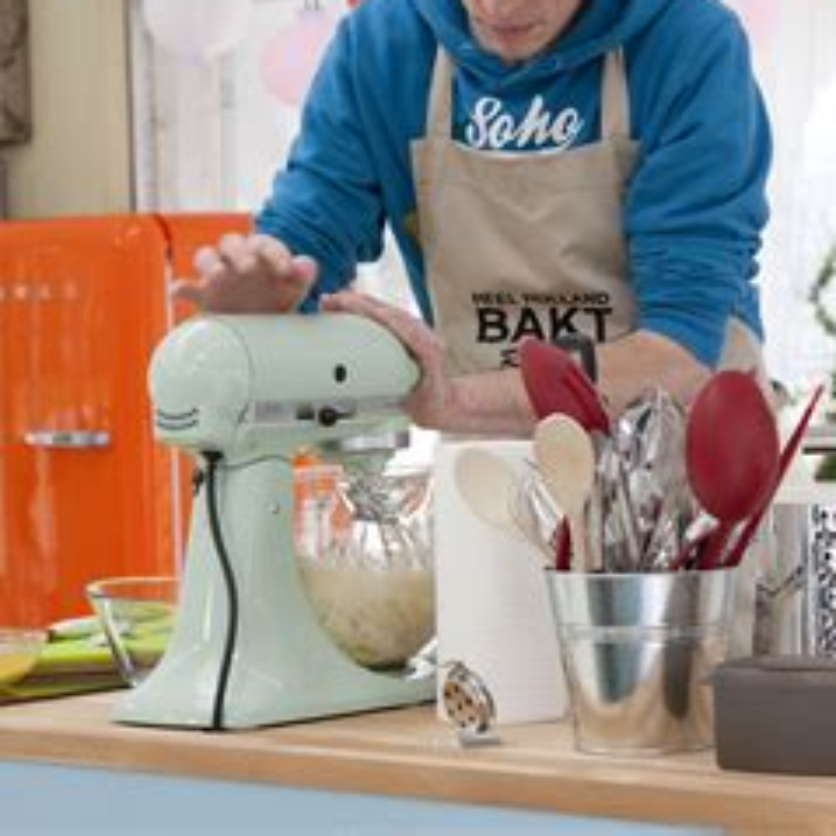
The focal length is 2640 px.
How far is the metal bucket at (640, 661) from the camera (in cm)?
200.8
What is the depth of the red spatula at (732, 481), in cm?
198.3
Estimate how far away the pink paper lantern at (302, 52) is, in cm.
658.2
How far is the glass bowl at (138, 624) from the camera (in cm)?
242.2
